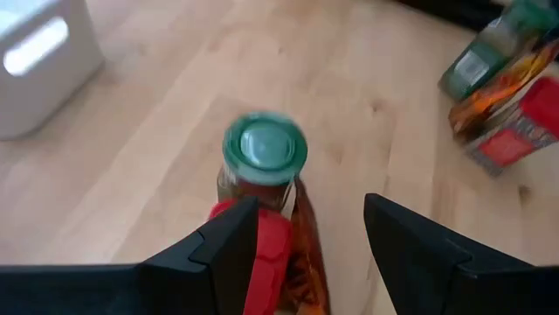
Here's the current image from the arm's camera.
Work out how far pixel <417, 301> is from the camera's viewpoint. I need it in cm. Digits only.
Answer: 7.1
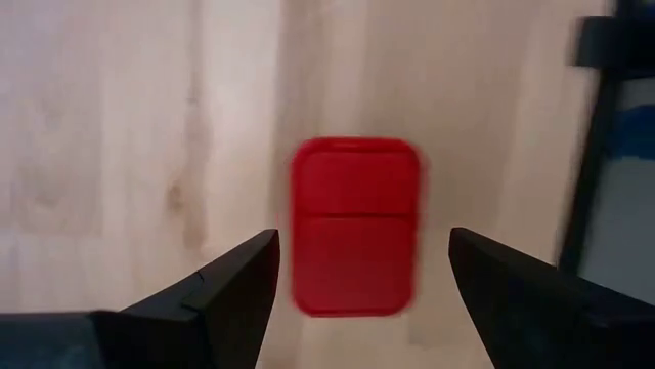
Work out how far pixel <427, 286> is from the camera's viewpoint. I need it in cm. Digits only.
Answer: 21.3
